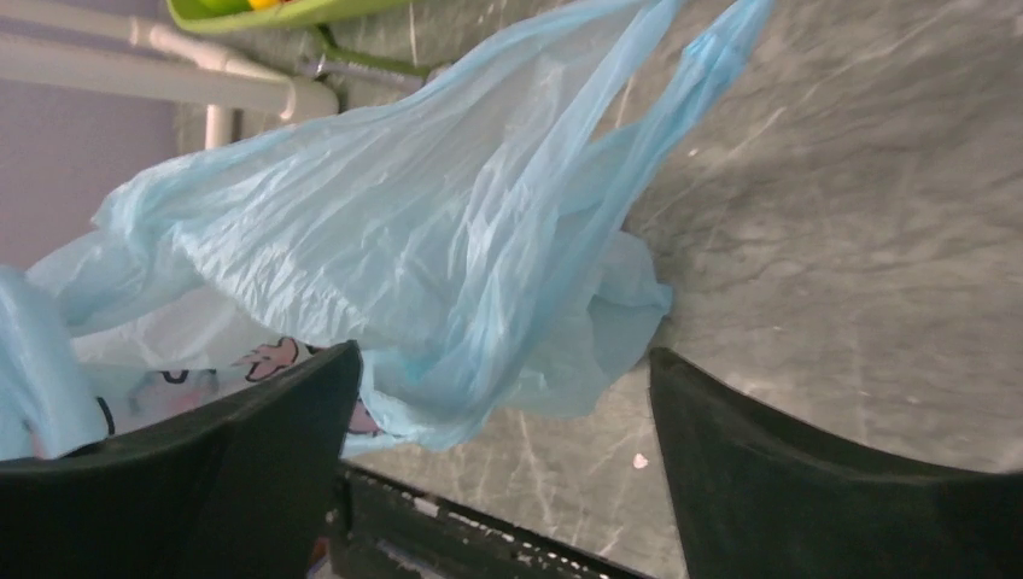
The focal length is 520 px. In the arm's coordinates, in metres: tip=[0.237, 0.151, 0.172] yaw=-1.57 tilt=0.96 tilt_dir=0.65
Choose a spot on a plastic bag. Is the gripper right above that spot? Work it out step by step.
Plastic bag: at (399, 226)
Where the gripper would land: (500, 352)
Offset right in the picture ≈ -0.019 m
Offset up in the picture ≈ 0.036 m
Picture right, in the arm's axes = (cos(yaw), sin(yaw)) = (cos(-1.57), sin(-1.57)) = (0.001, -1.000)
Picture up, in the arm's axes = (-sin(yaw), cos(yaw)) = (1.000, 0.001)
Move = offset right × picture right + offset up × picture up = -0.019 × (0.001, -1.000) + 0.036 × (1.000, 0.001) = (0.036, 0.019) m
New position = tip + move = (0.237, 0.151) + (0.036, 0.019) = (0.273, 0.170) m
Length of the move = √(0.036² + 0.019²) = 0.041 m
Lined up (within 0.02 m)? 0.041 ≥ 0.02, so no
